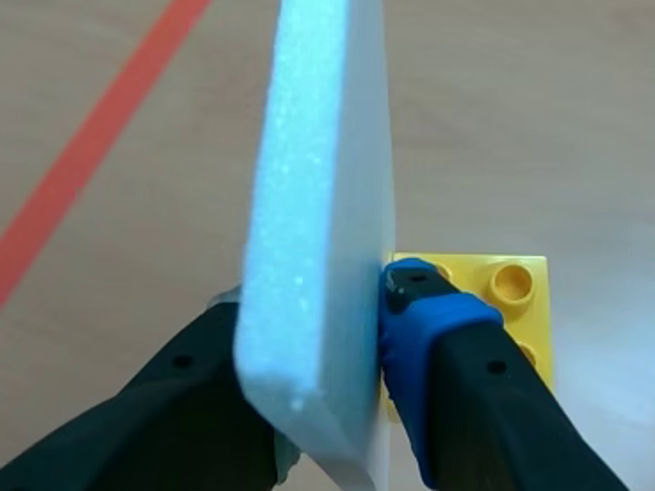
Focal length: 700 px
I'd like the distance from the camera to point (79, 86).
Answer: roughly 0.367 metres
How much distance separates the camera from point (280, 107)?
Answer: roughly 0.076 metres
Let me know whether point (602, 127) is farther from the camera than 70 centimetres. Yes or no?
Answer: no
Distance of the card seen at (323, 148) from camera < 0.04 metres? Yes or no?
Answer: no
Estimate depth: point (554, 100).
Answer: roughly 0.328 metres
